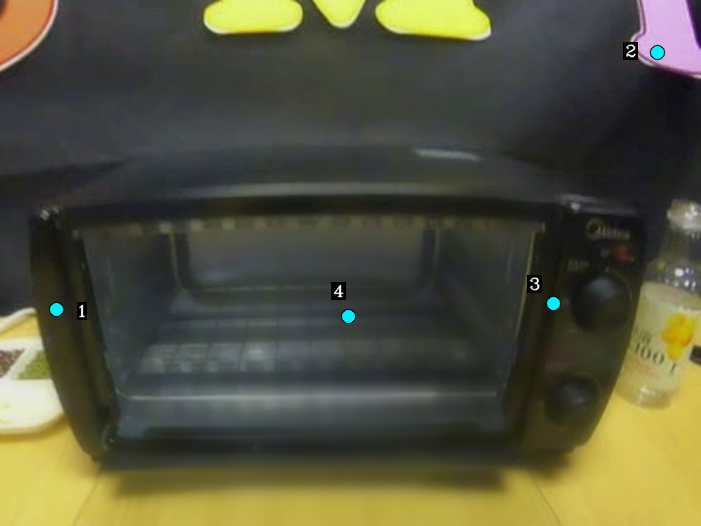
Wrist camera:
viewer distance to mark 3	27.8 cm
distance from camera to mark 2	62.1 cm
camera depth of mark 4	43.2 cm
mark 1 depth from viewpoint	26.3 cm
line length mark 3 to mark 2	59.0 cm
